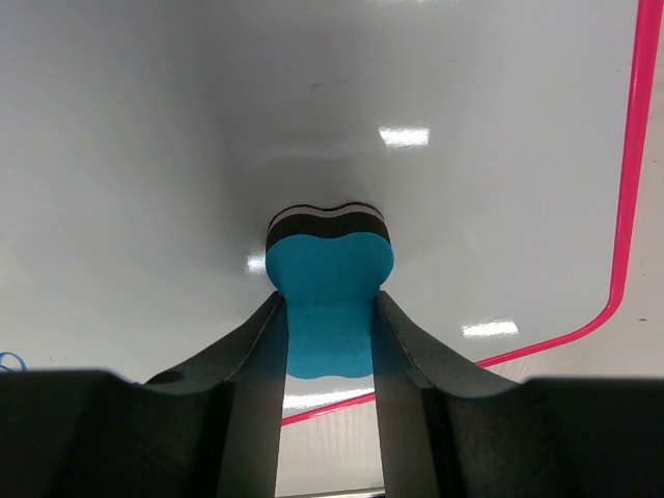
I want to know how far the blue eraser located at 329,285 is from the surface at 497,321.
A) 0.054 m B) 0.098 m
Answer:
B)
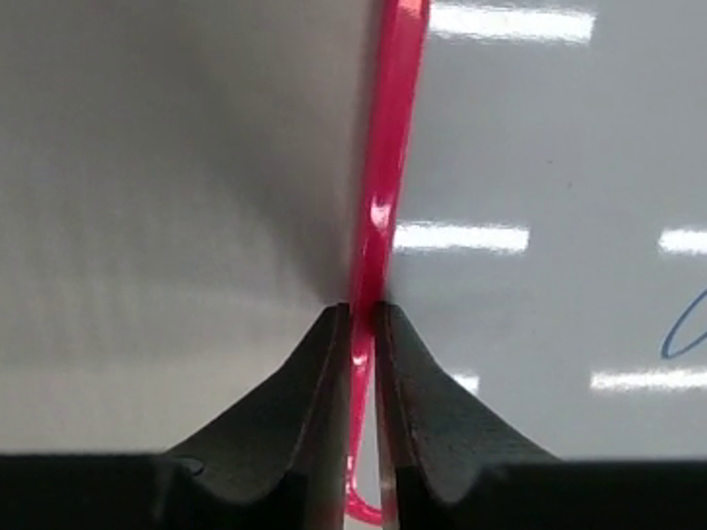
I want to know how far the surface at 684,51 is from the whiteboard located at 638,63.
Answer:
0.007 m
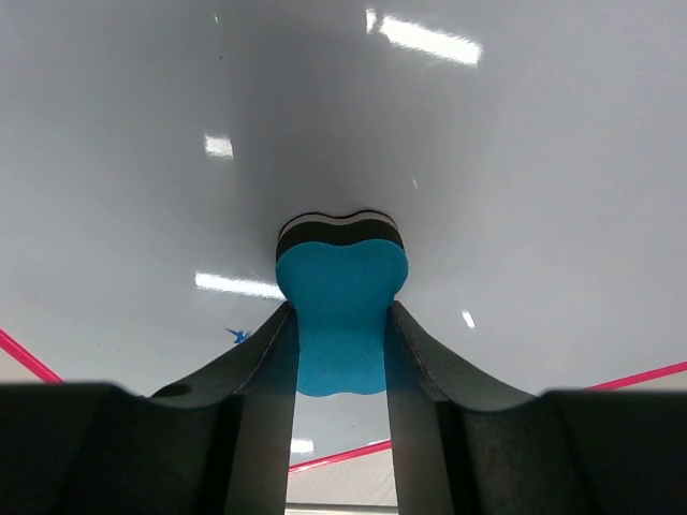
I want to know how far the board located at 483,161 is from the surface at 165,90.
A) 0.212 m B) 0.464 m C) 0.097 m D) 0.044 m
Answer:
C)
